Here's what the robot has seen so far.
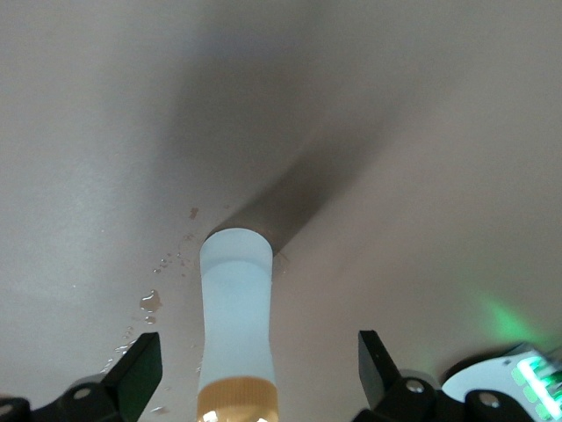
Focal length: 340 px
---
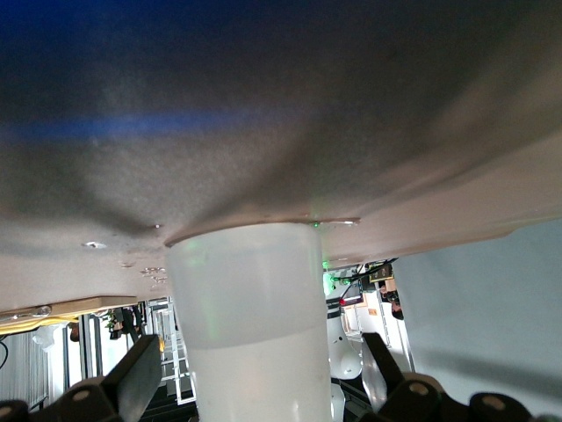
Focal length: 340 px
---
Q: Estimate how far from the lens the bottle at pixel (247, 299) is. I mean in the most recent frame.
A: Its depth is about 4.8 inches.
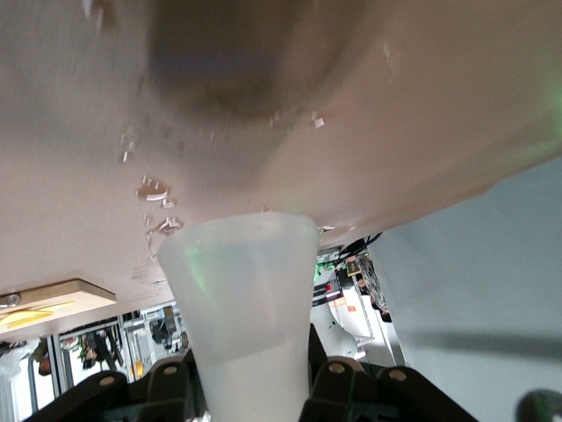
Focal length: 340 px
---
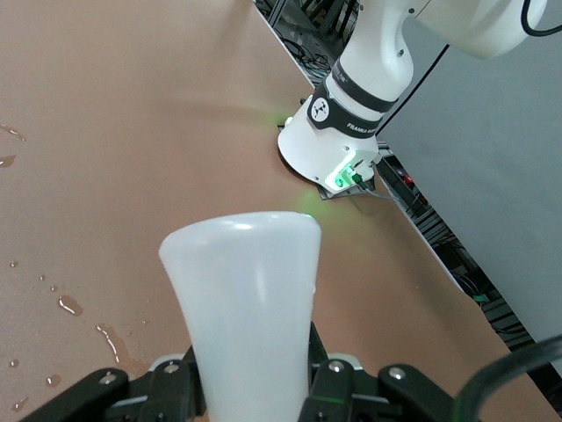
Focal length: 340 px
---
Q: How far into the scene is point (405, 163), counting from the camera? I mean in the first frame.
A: I'd estimate 11.7 inches.
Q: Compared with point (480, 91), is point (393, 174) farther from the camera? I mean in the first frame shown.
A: Yes
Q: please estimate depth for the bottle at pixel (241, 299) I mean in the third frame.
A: 4.3 inches.
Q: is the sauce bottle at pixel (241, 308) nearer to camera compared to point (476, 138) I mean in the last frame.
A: Yes
